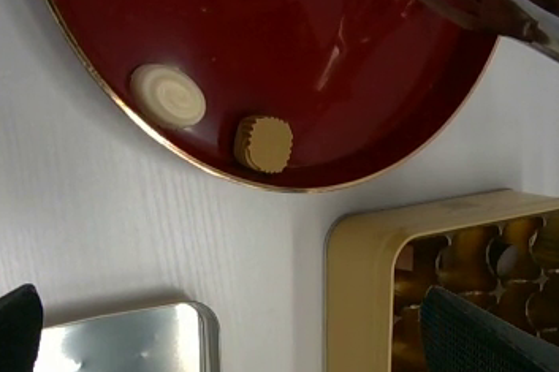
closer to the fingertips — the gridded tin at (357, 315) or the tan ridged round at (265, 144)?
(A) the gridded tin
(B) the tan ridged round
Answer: B
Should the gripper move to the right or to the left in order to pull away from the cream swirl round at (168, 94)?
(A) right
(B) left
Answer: A
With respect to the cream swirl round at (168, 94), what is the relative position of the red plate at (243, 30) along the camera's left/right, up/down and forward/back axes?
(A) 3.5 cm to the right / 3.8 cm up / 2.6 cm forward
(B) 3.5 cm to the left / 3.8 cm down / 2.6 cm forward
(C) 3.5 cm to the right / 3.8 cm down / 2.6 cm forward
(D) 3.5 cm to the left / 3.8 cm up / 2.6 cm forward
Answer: A
